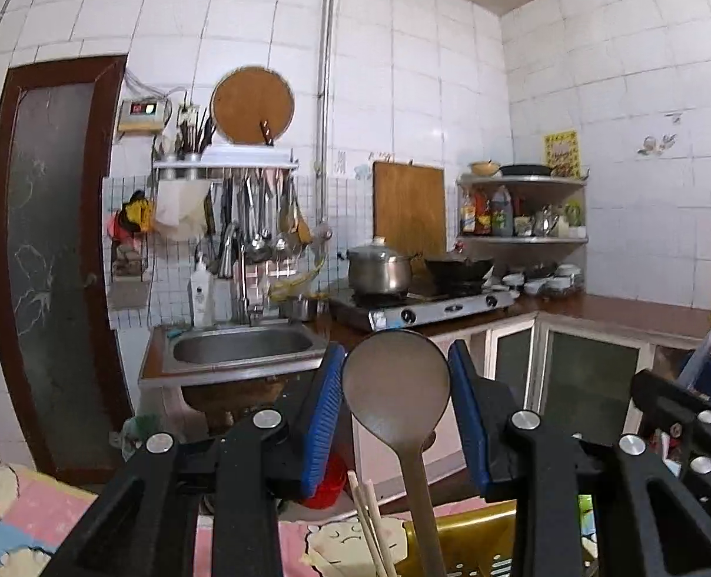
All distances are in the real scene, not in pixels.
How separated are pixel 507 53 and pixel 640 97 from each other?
42.32 inches

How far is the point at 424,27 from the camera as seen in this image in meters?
1.692

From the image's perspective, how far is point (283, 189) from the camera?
144.9 centimetres

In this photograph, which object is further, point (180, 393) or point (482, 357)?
point (482, 357)

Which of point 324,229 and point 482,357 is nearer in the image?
point 482,357

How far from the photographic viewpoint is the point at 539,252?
2015 millimetres

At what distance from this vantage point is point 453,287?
147.8 centimetres

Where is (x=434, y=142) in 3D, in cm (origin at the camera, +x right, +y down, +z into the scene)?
(41.6, -78.7, 181.2)

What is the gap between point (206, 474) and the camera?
2.70 inches

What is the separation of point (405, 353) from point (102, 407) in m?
1.654

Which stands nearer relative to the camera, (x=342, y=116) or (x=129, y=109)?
(x=129, y=109)

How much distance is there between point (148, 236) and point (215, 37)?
90.4cm

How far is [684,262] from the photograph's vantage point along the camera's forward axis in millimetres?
1206

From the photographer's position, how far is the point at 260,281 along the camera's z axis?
145.1 centimetres

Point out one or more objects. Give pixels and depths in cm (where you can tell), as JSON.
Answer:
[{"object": "gas stove", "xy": [425, 306], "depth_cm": 126.6}, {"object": "steel sink", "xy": [242, 344], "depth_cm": 114.4}, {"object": "pastel cartoon cloth", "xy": [42, 529]}, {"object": "brown spoon", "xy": [395, 389], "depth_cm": 11.4}]

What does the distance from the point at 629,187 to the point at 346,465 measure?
1.856 m

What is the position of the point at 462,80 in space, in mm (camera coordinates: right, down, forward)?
(619, -1249, 1859)

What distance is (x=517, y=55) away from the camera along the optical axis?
1.916 metres
